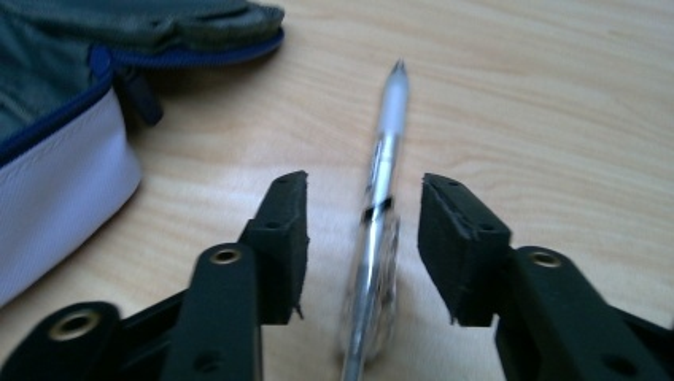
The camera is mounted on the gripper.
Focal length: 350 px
### How far off is the pen at (382, 177) from whoever took this picture in cm? Digits only.
13.5

### In this image, which is closer: the surface at (619, 348) or the surface at (445, 21)?
surface at (619, 348)

### What is the distance between the camera and the surface at (526, 135) in cm? Digits only.
15.9

